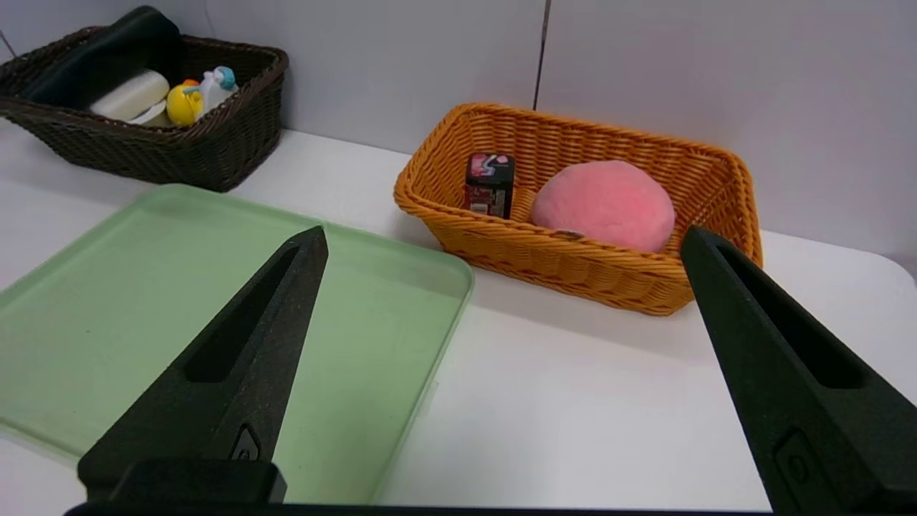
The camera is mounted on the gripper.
**Question:** Estimate the distance that separates the dark brown basket at 205,155 and the orange basket at 635,280.
Options: 42.5 cm | 28.3 cm
**Answer:** 42.5 cm

**Question:** What would the orange basket at 635,280 measure tip to tip?
Options: 59.2 cm | 28.9 cm
**Answer:** 28.9 cm

**Question:** Hey, which is nearer the camera, the dark brown basket at 205,155 or the orange basket at 635,280?
Options: the orange basket | the dark brown basket
**Answer:** the orange basket

